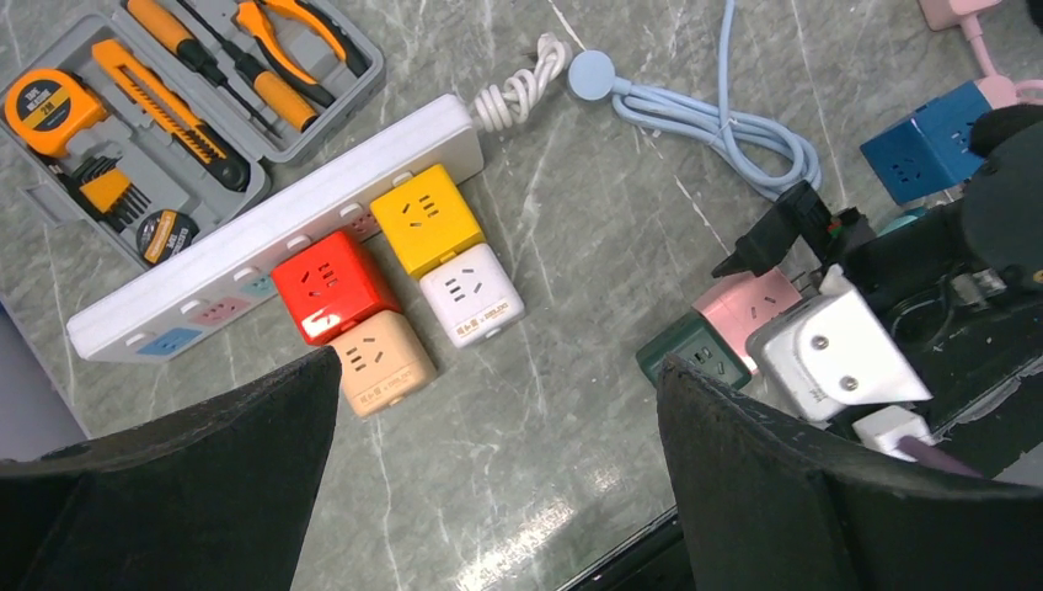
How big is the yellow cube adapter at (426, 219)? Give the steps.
Actual size ≈ 6.2 cm
Opposite edges: (404, 182), (449, 259)
Size in the image = √((449 − 404)² + (259 − 182)²) = 89 px
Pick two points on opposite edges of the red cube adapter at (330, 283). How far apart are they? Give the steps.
Actual size ≈ 6.1 cm
Opposite edges: (311, 248), (354, 325)
Size in the image = √((354 − 311)² + (325 − 248)²) = 88 px
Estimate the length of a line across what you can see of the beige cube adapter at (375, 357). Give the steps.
Actual size ≈ 5.9 cm
Opposite edges: (357, 327), (401, 399)
Size in the image = √((401 − 357)² + (399 − 327)²) = 84 px
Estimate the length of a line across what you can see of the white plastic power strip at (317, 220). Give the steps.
Actual size ≈ 29.7 cm
Opposite edges: (86, 359), (474, 126)
Size in the image = √((474 − 86)² + (359 − 126)²) = 453 px
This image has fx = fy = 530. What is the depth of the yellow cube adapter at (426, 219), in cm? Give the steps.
Depth = focal length × actual size ÷ size in the image = 530 × 6.2 ÷ 89 = 36.9 cm
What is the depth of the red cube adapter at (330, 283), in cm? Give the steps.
Depth = focal length × actual size ÷ size in the image = 530 × 6.1 ÷ 88 = 36.7 cm
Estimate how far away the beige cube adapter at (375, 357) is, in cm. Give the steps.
Depth = focal length × actual size ÷ size in the image = 530 × 5.9 ÷ 84 = 37.2 cm
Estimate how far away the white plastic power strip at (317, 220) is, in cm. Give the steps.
Depth = focal length × actual size ÷ size in the image = 530 × 29.7 ÷ 453 = 34.7 cm
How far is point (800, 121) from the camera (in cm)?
44.2
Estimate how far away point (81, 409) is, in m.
0.42
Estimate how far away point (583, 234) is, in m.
0.43
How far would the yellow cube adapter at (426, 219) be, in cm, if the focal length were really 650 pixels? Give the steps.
Depth = focal length × actual size ÷ size in the image = 650 × 6.2 ÷ 89 = 45.3 cm
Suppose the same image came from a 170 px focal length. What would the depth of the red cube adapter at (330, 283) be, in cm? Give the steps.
Depth = focal length × actual size ÷ size in the image = 170 × 6.1 ÷ 88 = 11.8 cm
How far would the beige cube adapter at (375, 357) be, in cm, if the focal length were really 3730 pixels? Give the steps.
Depth = focal length × actual size ÷ size in the image = 3730 × 5.9 ÷ 84 = 262.0 cm
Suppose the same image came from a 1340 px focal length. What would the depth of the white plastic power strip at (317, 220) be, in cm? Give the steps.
Depth = focal length × actual size ÷ size in the image = 1340 × 29.7 ÷ 453 = 87.9 cm
